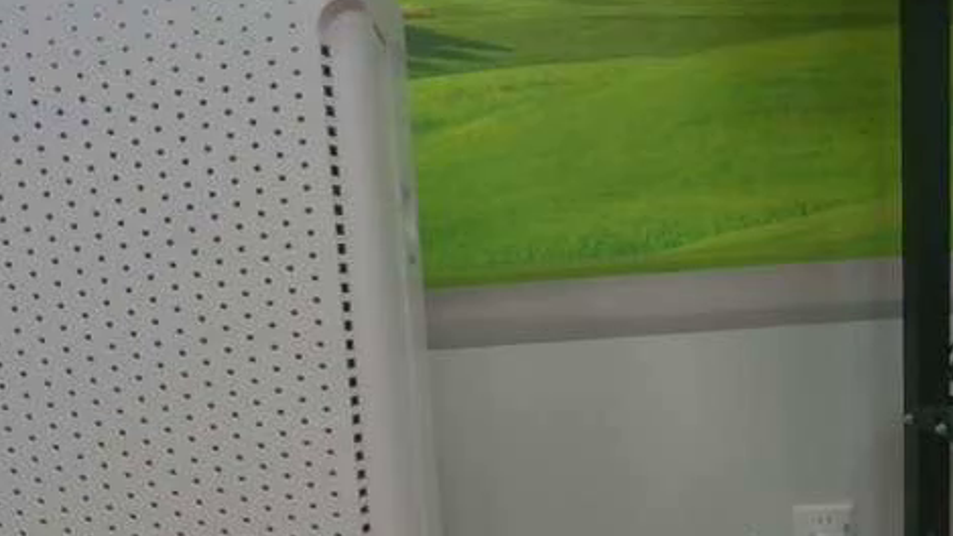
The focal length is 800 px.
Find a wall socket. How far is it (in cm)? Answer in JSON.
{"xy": [821, 524], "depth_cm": 112.2}
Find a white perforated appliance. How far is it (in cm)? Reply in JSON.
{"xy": [143, 289], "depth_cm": 58.6}
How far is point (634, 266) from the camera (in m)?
1.09
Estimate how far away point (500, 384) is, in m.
1.12
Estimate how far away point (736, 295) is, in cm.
109.5
